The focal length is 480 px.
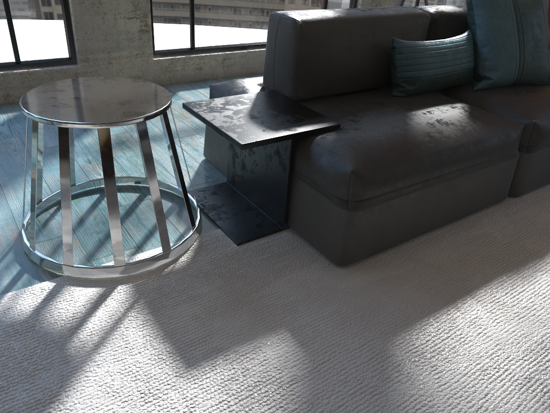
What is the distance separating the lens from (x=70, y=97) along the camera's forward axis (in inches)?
58.0

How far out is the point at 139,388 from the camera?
3.76 ft

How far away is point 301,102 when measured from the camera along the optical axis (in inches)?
76.6

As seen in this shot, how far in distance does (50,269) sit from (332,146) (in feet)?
3.19

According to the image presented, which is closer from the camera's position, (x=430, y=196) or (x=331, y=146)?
(x=331, y=146)

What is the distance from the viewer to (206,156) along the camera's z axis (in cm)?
221

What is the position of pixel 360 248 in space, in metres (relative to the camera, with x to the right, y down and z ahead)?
(0.28, 0.14, 1.59)

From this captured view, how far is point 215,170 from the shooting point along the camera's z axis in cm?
217

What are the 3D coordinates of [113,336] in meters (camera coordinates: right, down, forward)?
(-0.44, 0.35, 1.28)

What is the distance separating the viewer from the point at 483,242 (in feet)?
5.89

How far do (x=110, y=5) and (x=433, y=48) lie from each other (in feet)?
6.12

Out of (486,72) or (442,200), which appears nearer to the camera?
(442,200)

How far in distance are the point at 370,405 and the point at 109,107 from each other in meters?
1.09

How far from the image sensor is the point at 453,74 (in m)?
2.12

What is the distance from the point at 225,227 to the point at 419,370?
32.8 inches

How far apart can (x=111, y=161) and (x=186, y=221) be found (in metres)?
0.48

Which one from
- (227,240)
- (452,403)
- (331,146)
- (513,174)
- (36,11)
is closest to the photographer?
(452,403)

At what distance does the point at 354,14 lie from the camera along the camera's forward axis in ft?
6.42

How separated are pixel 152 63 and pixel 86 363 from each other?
7.62 ft

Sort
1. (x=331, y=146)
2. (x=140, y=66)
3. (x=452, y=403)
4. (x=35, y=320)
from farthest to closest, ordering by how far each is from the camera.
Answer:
1. (x=140, y=66)
2. (x=331, y=146)
3. (x=35, y=320)
4. (x=452, y=403)

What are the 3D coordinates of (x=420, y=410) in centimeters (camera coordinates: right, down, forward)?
(35, 49, 114)

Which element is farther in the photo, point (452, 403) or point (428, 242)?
point (428, 242)

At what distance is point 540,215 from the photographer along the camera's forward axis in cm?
199
